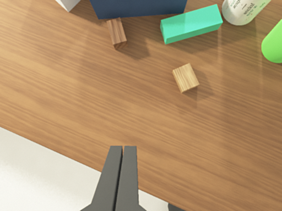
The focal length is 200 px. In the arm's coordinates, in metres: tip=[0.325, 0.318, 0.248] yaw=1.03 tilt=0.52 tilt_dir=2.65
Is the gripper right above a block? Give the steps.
Block: pixel (185, 78)
Going straight down, the gripper lands at: (141, 134)
Offset right in the picture: about 0.082 m
Offset up in the picture: about 0.106 m
Picture right, in the arm's axes = (cos(yaw), sin(yaw)) = (cos(1.03), sin(1.03)) = (0.515, 0.857)
Picture up, in the arm's axes = (-sin(yaw), cos(yaw)) = (-0.857, 0.515)
Move = offset right * picture right + offset up * picture up = 0.082 * (0.515, 0.857) + 0.106 * (-0.857, 0.515) = (-0.049, 0.125) m
Goal = tip + move = (0.325, 0.318) + (-0.049, 0.125) = (0.276, 0.443) m
Length of the move = sqrt((-0.049)^2 + 0.125^2) = 0.134 m
Lined up (within 0.02 m)? 0.134 >= 0.02, so no
